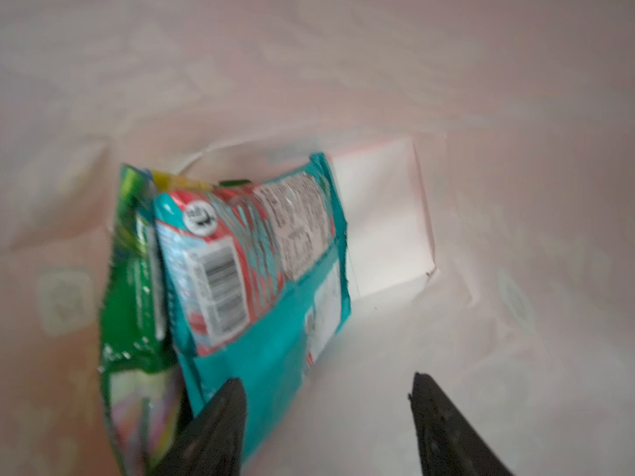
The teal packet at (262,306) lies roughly 0.052 metres from the fingertips.
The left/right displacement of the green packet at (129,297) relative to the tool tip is 0.067 metres to the left.
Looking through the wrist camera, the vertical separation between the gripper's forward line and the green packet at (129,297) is 0.024 metres up.
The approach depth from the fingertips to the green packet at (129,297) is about 0.015 metres.
